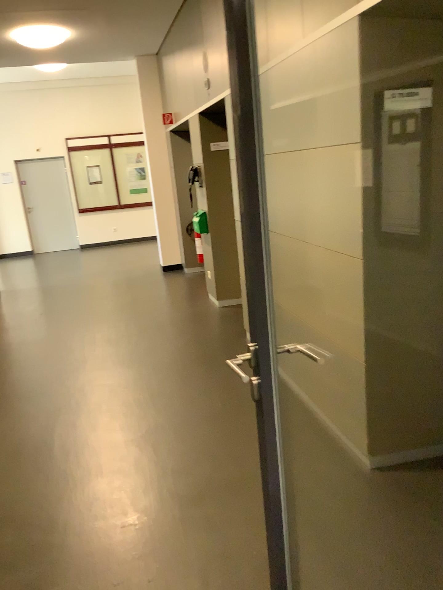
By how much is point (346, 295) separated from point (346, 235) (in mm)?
311

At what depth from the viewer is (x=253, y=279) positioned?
4.21ft

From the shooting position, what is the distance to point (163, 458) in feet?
8.98

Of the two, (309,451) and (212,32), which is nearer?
(309,451)

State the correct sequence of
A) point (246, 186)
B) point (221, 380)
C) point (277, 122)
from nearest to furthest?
point (246, 186) → point (277, 122) → point (221, 380)

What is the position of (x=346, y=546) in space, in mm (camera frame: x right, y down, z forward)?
(518, 1064, 2020)

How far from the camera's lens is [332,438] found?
276cm

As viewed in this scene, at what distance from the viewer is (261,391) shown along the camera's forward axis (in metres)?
1.36

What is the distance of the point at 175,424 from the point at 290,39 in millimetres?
2304

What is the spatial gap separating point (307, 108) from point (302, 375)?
1.65 metres

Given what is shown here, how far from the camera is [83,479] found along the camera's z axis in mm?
2611

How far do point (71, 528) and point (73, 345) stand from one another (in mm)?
2582

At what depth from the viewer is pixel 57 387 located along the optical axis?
12.5 ft

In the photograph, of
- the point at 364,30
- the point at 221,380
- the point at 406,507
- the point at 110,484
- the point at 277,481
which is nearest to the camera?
the point at 277,481

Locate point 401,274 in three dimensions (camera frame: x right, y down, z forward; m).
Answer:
(0.84, -0.07, 2.28)

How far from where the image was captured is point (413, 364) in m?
2.40

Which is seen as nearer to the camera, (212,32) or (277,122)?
(277,122)

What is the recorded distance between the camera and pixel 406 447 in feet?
8.25

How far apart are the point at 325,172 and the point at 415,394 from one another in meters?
1.19

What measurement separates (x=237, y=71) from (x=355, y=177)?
1.17 metres

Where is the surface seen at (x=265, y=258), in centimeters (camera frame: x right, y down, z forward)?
(12, -8, 128)

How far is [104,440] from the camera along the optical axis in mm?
2977

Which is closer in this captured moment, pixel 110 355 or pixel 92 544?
pixel 92 544
